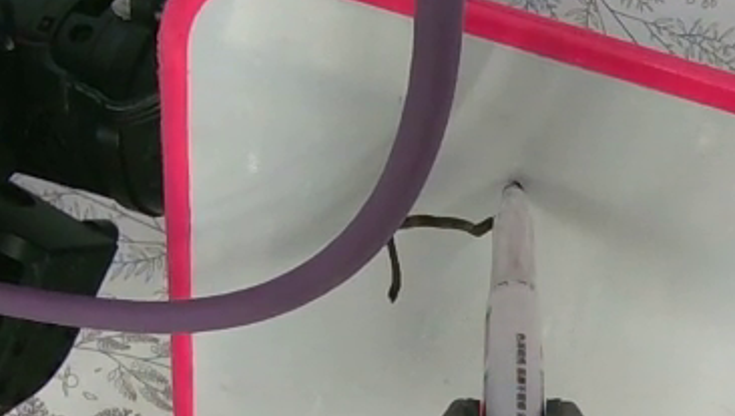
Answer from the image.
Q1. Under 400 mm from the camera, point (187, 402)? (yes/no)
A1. Yes.

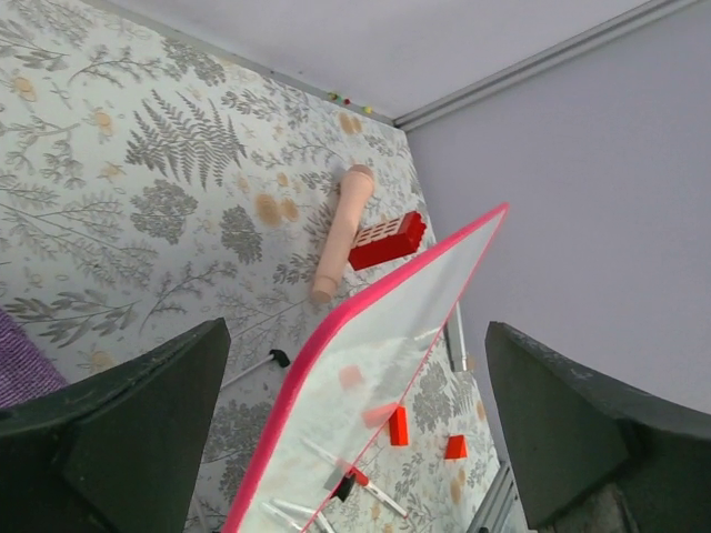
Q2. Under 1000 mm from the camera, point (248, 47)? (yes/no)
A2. Yes.

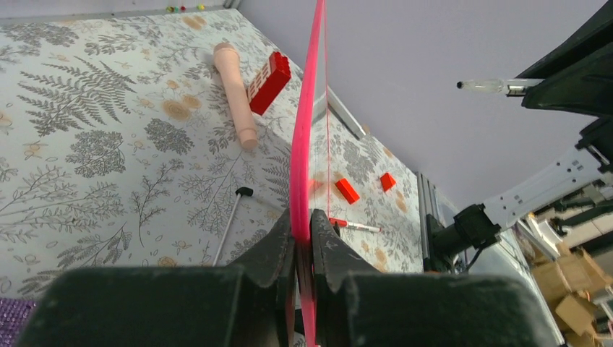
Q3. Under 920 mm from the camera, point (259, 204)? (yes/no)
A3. Yes.

